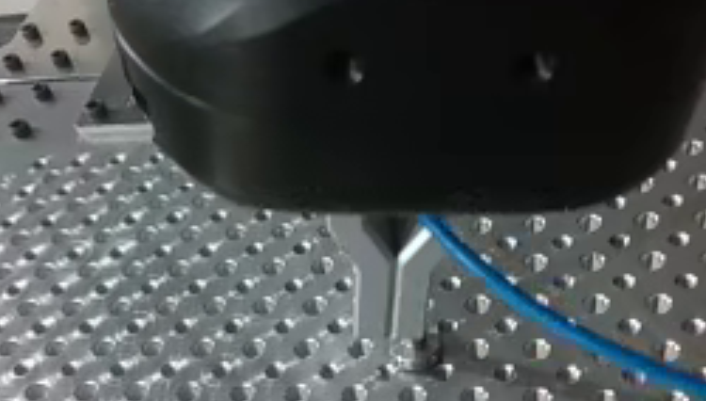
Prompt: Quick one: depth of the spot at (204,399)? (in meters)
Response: Looks like 0.295 meters.

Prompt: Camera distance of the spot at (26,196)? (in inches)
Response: Maybe 15.7 inches.

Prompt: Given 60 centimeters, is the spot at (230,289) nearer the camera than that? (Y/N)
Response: Y

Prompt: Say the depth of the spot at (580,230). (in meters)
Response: Maybe 0.323 meters.

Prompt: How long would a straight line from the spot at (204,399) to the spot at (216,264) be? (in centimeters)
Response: I get 6.5 centimeters.

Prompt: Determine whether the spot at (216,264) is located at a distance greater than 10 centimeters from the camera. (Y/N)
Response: Y

